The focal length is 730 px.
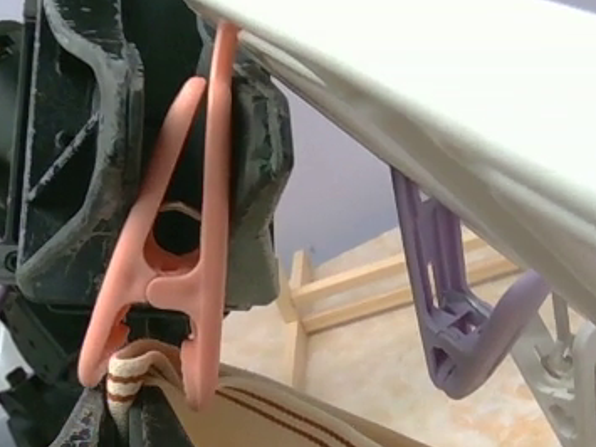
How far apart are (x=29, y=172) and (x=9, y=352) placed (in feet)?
0.963

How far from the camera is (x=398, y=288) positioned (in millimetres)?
655

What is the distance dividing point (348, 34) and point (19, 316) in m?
0.269

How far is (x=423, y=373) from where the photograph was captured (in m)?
0.559

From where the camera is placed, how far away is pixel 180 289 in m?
0.122

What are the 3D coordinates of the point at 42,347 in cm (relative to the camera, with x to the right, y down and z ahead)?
(-11.4, 5.5, 31.0)

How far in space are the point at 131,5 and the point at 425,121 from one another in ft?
0.492

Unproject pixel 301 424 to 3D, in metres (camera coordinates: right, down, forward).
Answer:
(0.001, 0.042, 0.153)

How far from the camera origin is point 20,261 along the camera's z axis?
0.164 meters

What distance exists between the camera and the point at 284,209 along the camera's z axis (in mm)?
808

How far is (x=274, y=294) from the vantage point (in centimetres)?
17.4

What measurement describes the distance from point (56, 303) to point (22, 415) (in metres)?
0.307

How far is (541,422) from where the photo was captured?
1.551 feet

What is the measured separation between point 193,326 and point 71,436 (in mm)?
30

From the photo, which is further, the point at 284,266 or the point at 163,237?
the point at 284,266

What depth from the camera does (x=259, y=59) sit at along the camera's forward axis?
128 mm

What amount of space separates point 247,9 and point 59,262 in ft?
0.246

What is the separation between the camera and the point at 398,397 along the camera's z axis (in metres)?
0.545

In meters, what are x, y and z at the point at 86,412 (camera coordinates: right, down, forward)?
(-0.035, 0.032, 0.117)
